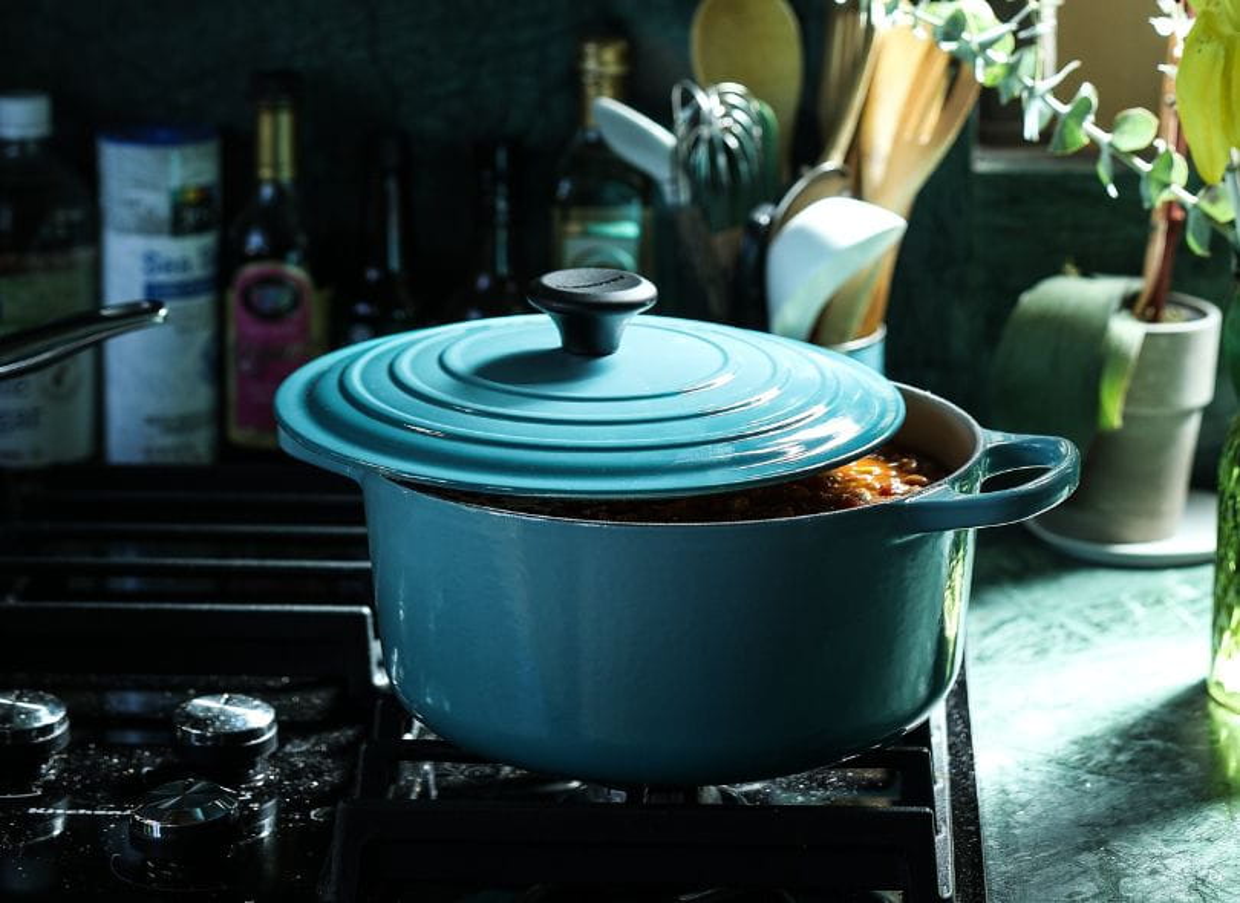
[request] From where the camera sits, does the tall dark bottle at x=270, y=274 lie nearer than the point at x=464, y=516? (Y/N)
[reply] N
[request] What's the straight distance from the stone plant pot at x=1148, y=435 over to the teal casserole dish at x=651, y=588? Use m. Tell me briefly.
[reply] About 0.51 m, straight-line.
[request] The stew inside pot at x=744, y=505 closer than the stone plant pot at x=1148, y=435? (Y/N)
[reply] Y
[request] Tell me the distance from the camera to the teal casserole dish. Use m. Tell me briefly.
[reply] 1.11 m, roughly.
